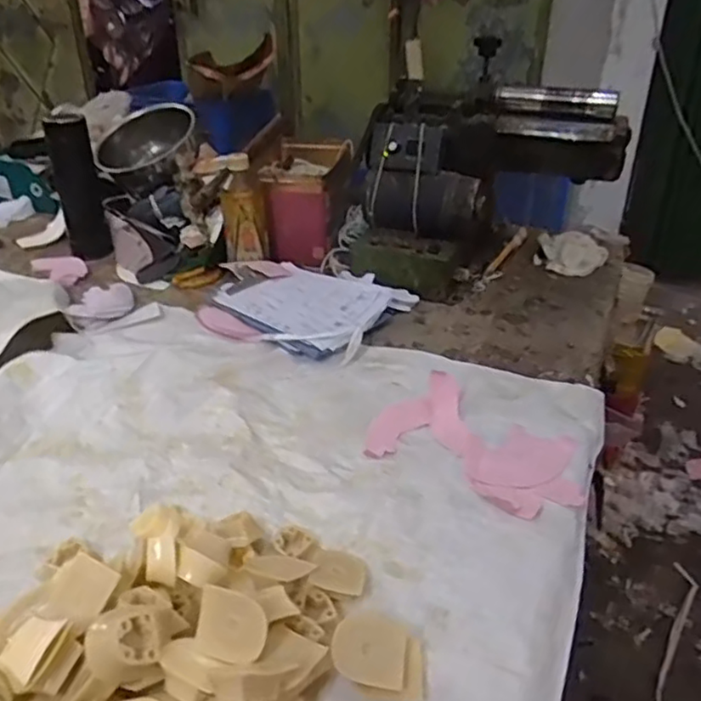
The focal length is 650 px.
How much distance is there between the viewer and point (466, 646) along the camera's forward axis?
18.89 inches

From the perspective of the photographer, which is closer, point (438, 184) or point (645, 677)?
point (438, 184)

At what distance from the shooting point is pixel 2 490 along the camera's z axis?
0.607 metres

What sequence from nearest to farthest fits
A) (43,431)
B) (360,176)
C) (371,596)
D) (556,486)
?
(371,596) → (556,486) → (43,431) → (360,176)

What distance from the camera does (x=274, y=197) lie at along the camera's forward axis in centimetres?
98.1

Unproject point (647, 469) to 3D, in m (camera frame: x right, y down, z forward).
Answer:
(0.738, 0.295, 1.622)

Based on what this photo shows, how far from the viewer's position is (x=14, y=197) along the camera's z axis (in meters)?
1.262

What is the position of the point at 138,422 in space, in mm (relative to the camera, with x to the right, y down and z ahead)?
(-225, 77, 693)

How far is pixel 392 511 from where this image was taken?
59.5 cm

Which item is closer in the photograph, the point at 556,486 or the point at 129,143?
the point at 556,486

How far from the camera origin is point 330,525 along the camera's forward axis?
580 mm

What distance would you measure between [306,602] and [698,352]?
1.999 meters

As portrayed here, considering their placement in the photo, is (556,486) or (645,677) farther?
(645,677)

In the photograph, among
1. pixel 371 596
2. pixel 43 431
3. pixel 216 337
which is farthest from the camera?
pixel 216 337

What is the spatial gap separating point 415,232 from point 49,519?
620 millimetres

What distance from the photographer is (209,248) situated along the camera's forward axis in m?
1.069

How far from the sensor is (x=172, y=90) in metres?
2.607

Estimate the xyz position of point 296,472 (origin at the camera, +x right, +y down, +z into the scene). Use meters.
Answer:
(-0.051, 0.117, 0.626)

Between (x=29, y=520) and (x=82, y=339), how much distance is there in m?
0.283

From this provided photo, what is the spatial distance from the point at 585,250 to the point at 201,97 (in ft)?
6.239

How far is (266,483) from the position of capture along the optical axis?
612 millimetres

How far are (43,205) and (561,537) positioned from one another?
114.9 cm

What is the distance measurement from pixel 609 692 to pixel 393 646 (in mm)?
918
